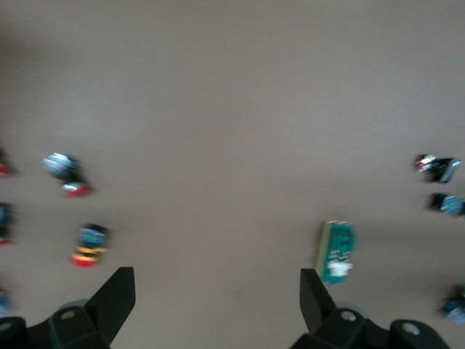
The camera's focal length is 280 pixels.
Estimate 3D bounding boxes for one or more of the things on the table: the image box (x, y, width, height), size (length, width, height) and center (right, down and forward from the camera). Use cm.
small toy figurine: [44, 153, 48, 45], [8.7, 4.3, 2.9], [-29.6, 0.1, 51.3] cm
small toy figurine: [71, 224, 37, 44], [8.1, 4.7, 3.2], [-26.3, 13.1, 52.7] cm
small toy figurine: [416, 154, 45, 29], [6.9, 5.1, 3.4], [41.1, -1.2, 56.0] cm

